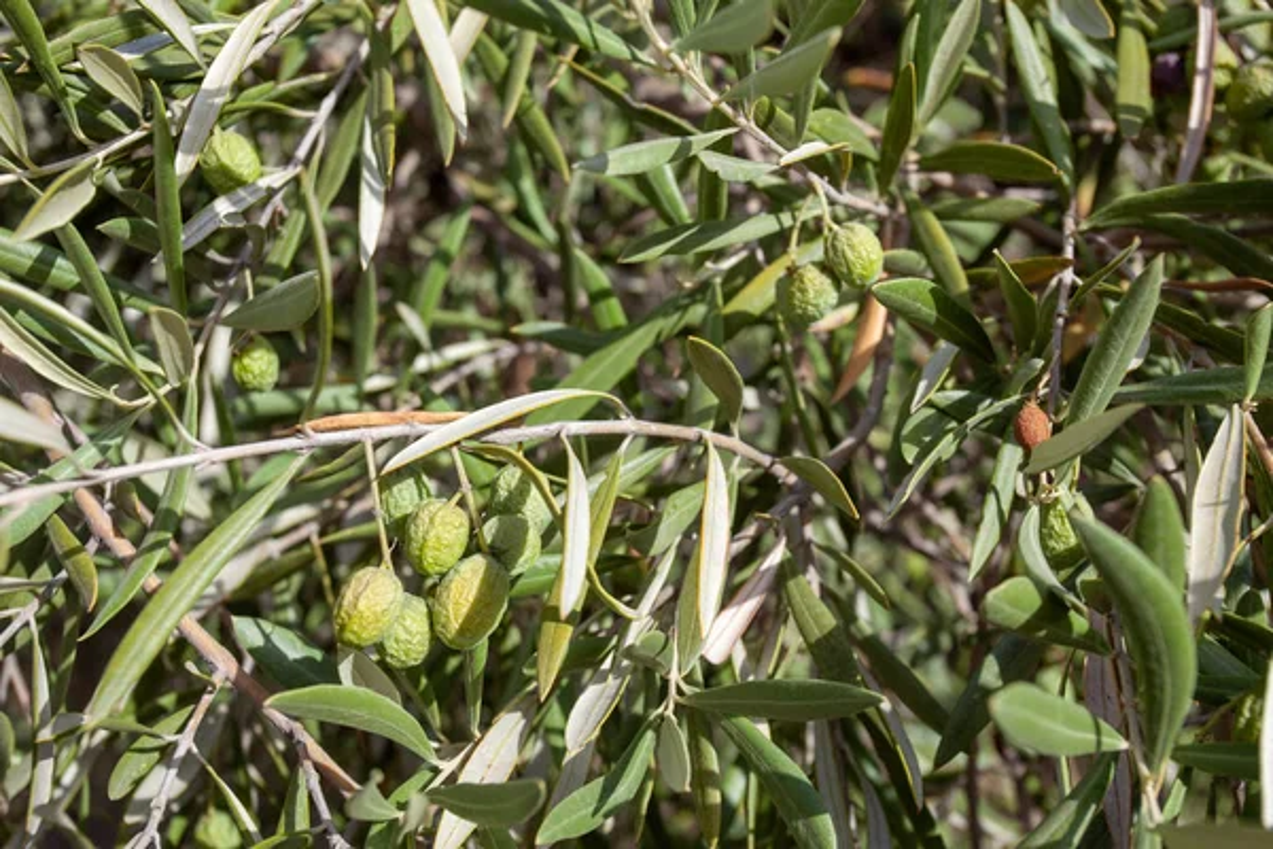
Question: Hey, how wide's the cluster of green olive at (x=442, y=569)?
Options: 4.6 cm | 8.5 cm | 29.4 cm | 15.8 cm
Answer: 4.6 cm

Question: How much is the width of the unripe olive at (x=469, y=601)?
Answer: 1.3 cm.

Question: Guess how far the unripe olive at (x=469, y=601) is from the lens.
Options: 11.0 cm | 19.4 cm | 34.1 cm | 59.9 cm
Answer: 34.1 cm

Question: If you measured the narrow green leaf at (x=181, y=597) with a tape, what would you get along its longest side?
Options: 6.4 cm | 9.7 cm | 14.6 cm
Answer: 6.4 cm

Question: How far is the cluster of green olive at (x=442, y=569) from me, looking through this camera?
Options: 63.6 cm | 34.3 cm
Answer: 34.3 cm

